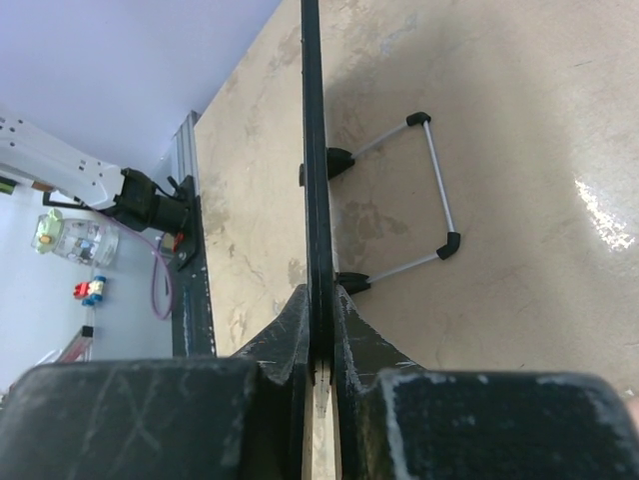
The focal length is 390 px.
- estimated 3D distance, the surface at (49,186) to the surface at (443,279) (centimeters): 57.4
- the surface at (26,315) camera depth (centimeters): 105.4
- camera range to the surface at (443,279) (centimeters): 33.1
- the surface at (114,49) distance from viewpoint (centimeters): 74.4
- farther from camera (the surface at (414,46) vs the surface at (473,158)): surface at (414,46)
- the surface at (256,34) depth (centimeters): 78.4
